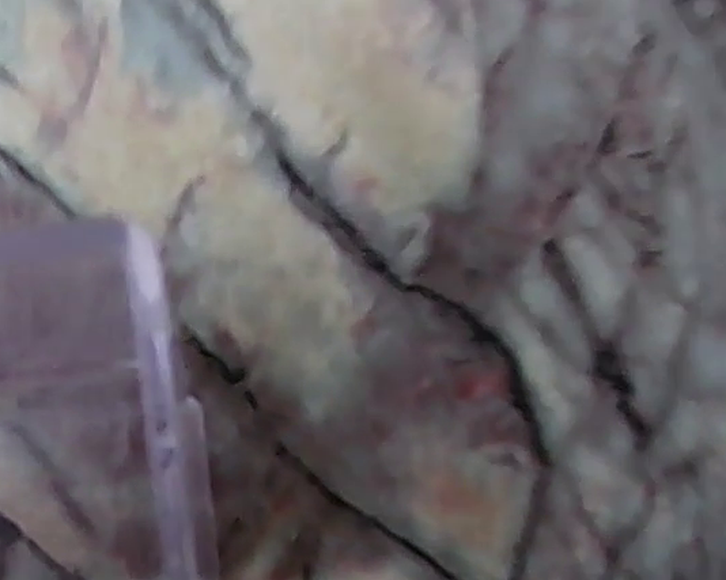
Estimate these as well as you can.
What distance is the point at (284, 294) from the camera at in meters? Number only. 0.138
In this picture, how far from the camera is the point at (635, 337) in meters? Number only. 0.150
Quick one: depth of the point at (210, 169) in meters? Number only. 0.136
Estimate how far from the lens the point at (229, 412) is. Use meters. Number only. 0.137
